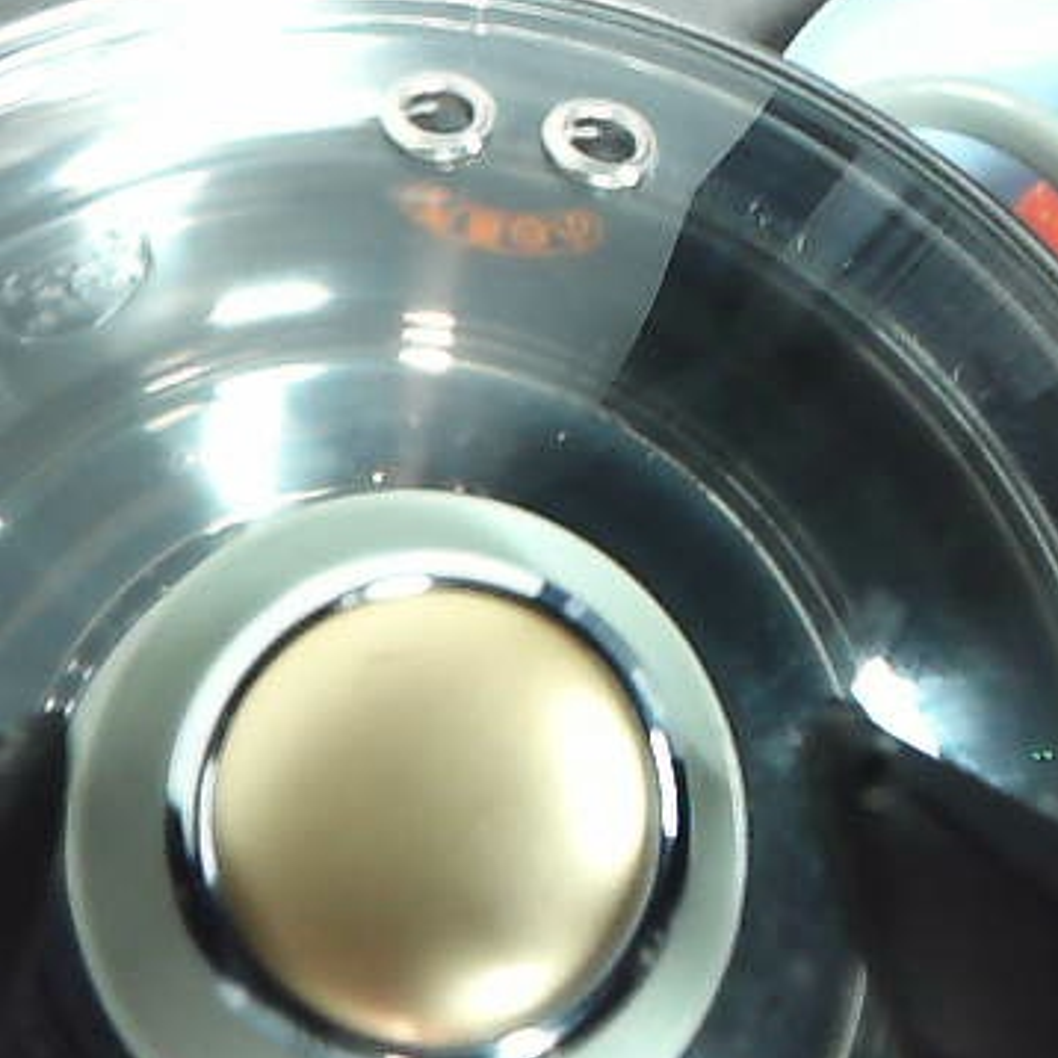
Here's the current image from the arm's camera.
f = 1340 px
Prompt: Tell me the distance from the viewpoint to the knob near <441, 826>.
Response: Approximately 0.116 m.

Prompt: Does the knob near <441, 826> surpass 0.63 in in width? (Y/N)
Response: Y.

